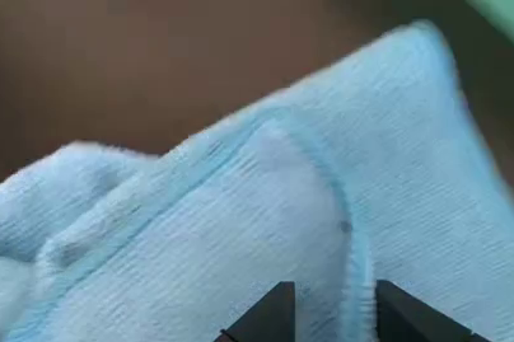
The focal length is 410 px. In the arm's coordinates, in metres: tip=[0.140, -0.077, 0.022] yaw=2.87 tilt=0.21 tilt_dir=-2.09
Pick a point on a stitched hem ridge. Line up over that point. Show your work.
Stitched hem ridge: pixel (356, 271)
Where the gripper would land: (329, 292)
Gap right in the image: about 0.008 m
Gap up in the image: about 0.005 m
Image right, in the arm's axes = (cos(yaw), sin(yaw)) = (cos(2.87), sin(2.87)) = (-0.963, 0.268)
Image up, in the arm's axes = (-sin(yaw), cos(yaw)) = (-0.268, -0.963)
Move = gap right * image right + gap up * image up = 0.008 * (-0.963, 0.268) + 0.005 * (-0.268, -0.963) = (-0.009, -0.003) m
New position = tip + move = (0.140, -0.077) + (-0.009, -0.003) = (0.131, -0.080) m
Length of the move = sqrt((-0.009)^2 + (-0.003)^2) = 0.009 m
Already lined up (within 0.02 m)? 0.009 < 0.02, so yes
